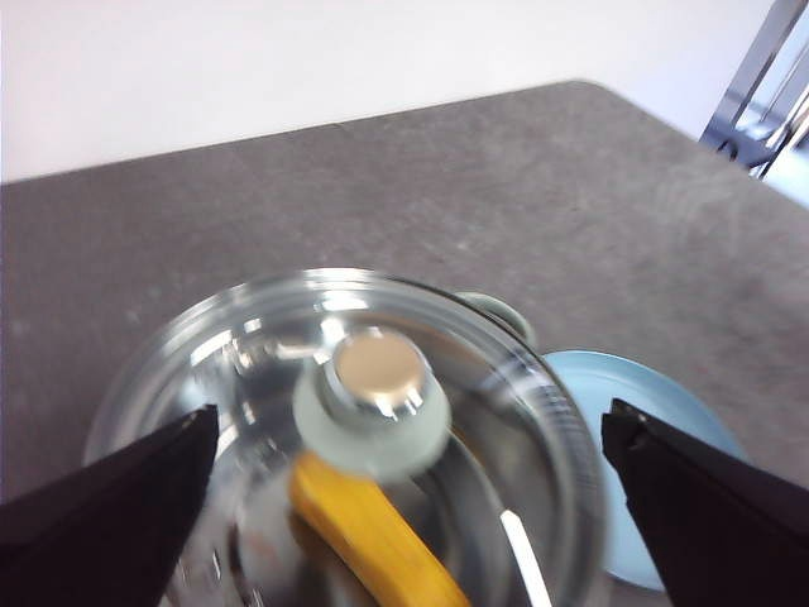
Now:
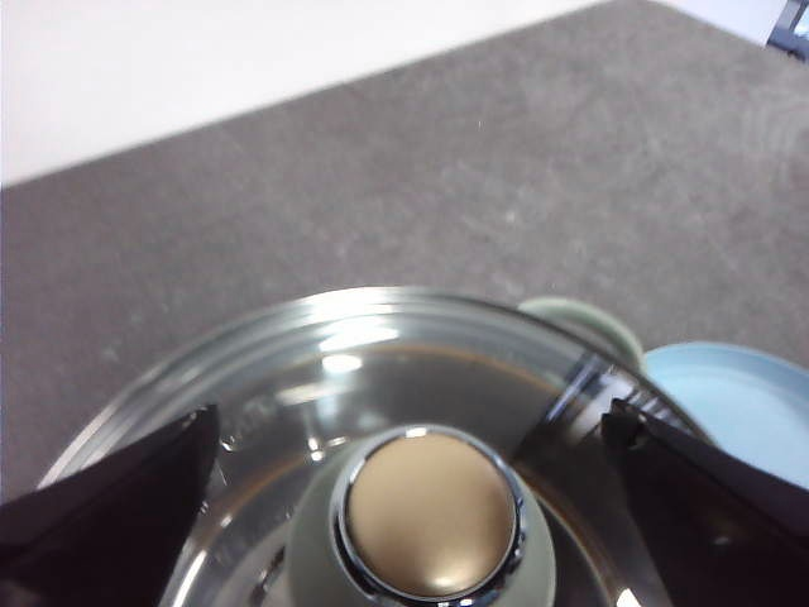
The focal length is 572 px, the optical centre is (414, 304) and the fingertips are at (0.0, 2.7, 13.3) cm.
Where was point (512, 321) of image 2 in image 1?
[450, 304]
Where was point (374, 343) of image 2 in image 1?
[350, 310]
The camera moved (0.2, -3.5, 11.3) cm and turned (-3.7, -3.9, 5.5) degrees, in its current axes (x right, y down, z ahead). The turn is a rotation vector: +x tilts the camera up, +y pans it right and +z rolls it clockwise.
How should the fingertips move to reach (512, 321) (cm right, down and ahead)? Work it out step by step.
Same point in image 1: (450, 304)
Lens distortion: small
Corrected for the turn = (450, 304) rotated by (3.7, 3.9, -5.5) degrees = (487, 262)
Parallax in y = 262 - 321 = -59 px
Pixels from centre = 262 - 304 = -42 px
Depth = (focal length * move down - pixels from centre * move ahead) / parallax = (572 * (-3.5) - (-42) * 11.3) / (-59) = (-2002 - (-474.6)) / (-59) = -1527.4 / (-59) = 25.9 cm
Right of the camera = (x - centre x) * depth / focal length = (512 - 414) * 25.9 / 572 = 4.4 cm
Down from the camera = (y - centre y) * depth / focal length = (321 - 304) * 25.9 / 572 = 0.8 cm
From the fingertips = (right, down, depth) - fingertips = (4.4, 0.8, 25.9) - (0.0, 2.7, 13.3) = (4.4, -1.9, 12.6) cm
Between the fingers? no
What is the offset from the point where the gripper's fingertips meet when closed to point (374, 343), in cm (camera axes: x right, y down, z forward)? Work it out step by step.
Same point in image 1: (350, 310)
Lens distortion: small
Corrected for the turn = (350, 310) rotated by (3.7, 3.9, -5.5) degrees = (388, 277)
Parallax in y = 277 - 343 = -66 px
Pixels from centre = 277 - 304 = -27 px
Depth = (focal length * move down - pixels from centre * move ahead) / parallax = (572 * (-3.5) - (-27) * 11.3) / (-66) = (-2002 - (-305.1)) / (-66) = -1696.9 / (-66) = 25.7 cm
Right of the camera = (x - centre x) * depth / focal length = (374 - 414) * 25.7 / 572 = -1.8 cm
Down from the camera = (y - centre y) * depth / focal length = (343 - 304) * 25.7 / 572 = 1.8 cm
From the fingertips = (right, down, depth) - fingertips = (-1.8, 1.8, 25.7) - (0.0, 2.7, 13.3) = (-1.8, -0.9, 12.4) cm
Between the fingers? no
